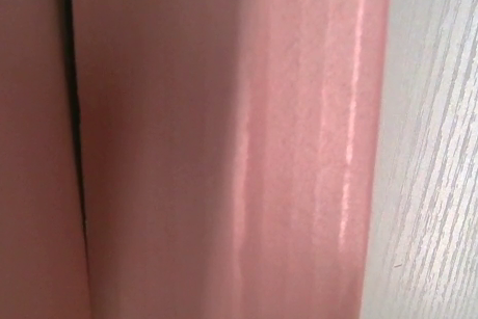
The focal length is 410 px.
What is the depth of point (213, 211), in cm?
5.3
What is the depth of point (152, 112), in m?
0.052
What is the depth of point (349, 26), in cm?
5.3
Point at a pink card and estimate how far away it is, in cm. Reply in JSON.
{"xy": [229, 61], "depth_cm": 4.9}
